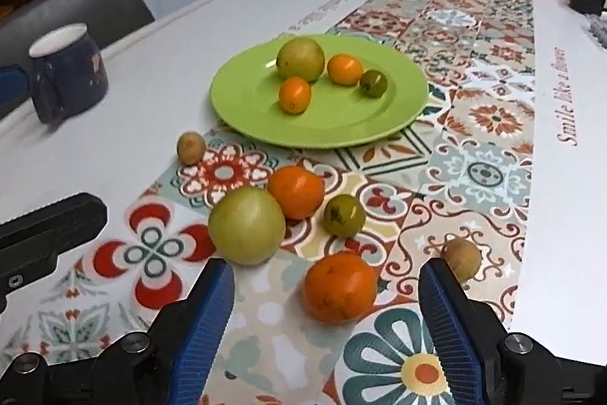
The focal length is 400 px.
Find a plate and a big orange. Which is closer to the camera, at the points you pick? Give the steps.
Plate: pixel (340, 118), depth: about 37.2 cm
Big orange: pixel (340, 286), depth: about 20.6 cm
Comparison: 20.6 < 37.2
Answer: big orange
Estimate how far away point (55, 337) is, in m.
0.200
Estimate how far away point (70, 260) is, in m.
0.248
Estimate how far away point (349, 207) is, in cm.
26.0
